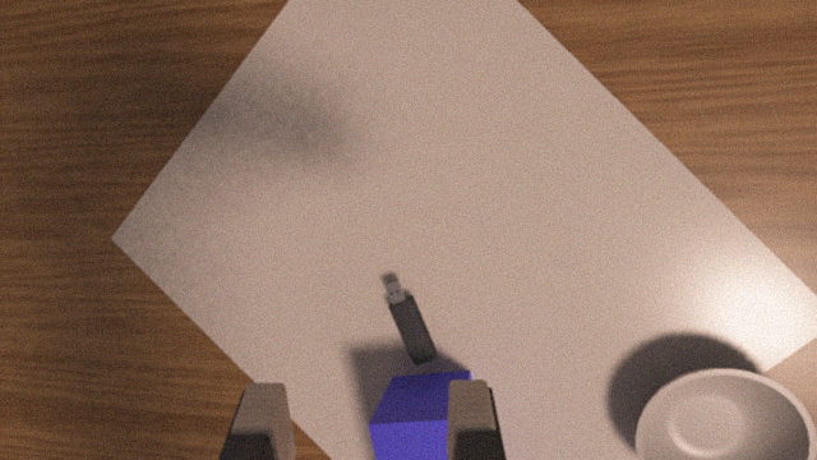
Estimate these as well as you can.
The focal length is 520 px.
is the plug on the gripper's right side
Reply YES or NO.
YES.
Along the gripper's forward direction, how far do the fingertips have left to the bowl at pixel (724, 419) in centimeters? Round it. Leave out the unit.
10
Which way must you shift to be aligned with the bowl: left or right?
right
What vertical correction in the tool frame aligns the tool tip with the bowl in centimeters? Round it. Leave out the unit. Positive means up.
-11
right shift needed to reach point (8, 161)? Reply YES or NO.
NO.
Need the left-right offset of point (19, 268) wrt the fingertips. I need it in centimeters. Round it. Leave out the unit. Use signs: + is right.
-26
